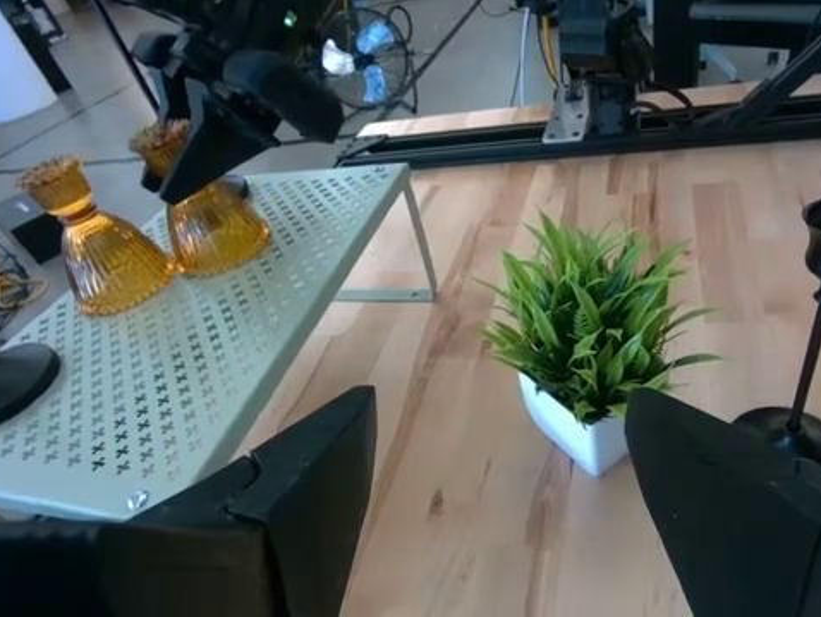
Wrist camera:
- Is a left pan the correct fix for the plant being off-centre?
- no
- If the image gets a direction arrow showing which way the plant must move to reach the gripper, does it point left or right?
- left
